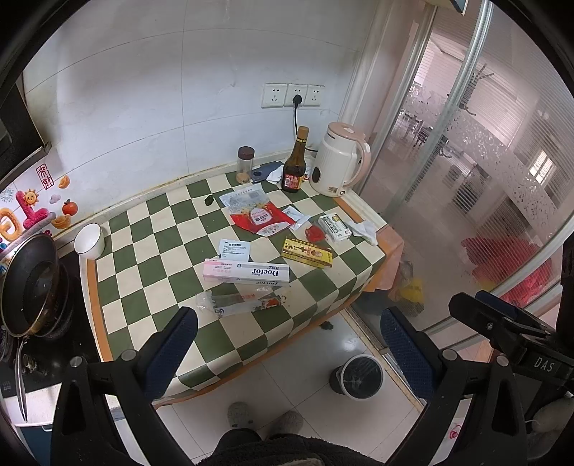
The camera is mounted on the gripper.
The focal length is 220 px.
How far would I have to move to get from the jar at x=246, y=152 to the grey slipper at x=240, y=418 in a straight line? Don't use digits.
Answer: One hundred twelve centimetres.
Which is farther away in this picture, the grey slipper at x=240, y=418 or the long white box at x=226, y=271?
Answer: The grey slipper.
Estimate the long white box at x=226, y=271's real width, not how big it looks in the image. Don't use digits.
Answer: Five centimetres.
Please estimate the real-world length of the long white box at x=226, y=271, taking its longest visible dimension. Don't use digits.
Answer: Twenty centimetres.
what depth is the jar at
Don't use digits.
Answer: Sixty-four centimetres.
